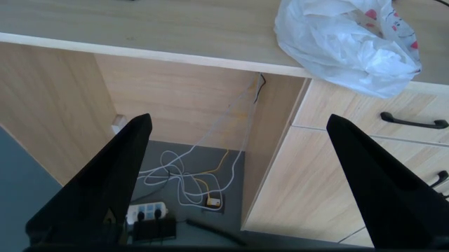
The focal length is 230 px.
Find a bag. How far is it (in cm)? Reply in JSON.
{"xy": [351, 42], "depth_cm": 32.5}
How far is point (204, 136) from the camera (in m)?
1.31
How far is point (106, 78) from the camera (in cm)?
105.3
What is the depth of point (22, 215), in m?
1.11
